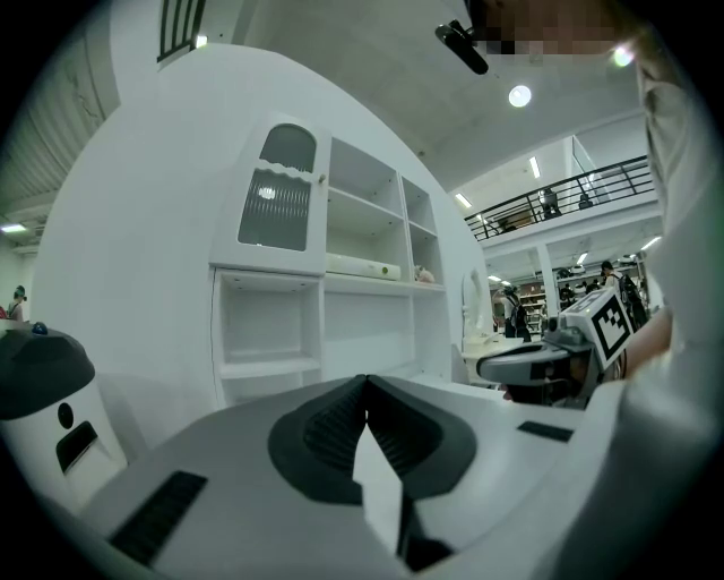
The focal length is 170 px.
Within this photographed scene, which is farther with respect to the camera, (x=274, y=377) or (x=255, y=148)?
(x=274, y=377)

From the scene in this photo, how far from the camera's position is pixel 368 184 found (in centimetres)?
86.2

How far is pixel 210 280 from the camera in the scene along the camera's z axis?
311mm

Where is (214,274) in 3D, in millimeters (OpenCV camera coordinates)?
(-337, -36, 317)

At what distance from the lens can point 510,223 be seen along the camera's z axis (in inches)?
124.87

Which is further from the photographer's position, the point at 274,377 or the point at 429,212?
the point at 429,212

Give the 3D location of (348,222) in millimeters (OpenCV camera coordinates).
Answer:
(-62, -308, 743)

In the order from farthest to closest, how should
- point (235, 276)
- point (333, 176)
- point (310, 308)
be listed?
point (333, 176) > point (310, 308) > point (235, 276)

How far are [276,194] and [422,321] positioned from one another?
0.941m

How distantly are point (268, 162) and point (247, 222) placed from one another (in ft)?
0.714

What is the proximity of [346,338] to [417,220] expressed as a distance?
81.8 centimetres

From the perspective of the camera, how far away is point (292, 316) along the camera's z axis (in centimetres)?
62.5

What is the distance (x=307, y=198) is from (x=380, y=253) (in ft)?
1.525

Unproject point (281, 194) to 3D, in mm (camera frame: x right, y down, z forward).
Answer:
(-231, -273, 421)

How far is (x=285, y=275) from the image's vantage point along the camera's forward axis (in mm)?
416

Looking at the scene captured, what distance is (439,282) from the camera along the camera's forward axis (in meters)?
0.870

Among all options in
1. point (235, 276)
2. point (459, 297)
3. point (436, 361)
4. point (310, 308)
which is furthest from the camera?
point (459, 297)

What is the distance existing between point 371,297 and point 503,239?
13.379 ft

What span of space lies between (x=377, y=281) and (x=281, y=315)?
37.7 cm

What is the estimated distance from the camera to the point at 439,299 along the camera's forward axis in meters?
0.897

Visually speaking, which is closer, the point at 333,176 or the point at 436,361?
the point at 333,176

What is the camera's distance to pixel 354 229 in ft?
2.652

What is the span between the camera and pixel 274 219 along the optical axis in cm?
40.5
